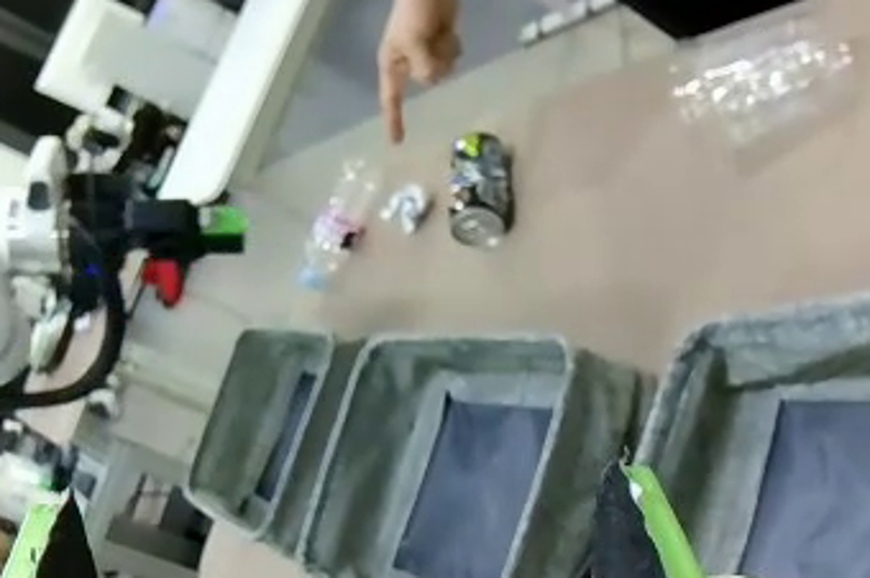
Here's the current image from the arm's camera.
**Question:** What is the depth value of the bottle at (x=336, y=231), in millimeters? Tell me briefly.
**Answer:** The bottle at (x=336, y=231) sits 1155 mm from the camera.

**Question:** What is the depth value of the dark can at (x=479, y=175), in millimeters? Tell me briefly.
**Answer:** The dark can at (x=479, y=175) sits 883 mm from the camera.

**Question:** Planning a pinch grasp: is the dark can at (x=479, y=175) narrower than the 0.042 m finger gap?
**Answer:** No

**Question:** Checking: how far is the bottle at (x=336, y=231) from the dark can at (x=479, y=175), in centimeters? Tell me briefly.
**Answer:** The bottle at (x=336, y=231) and the dark can at (x=479, y=175) sit about 30.5 cm from each other.

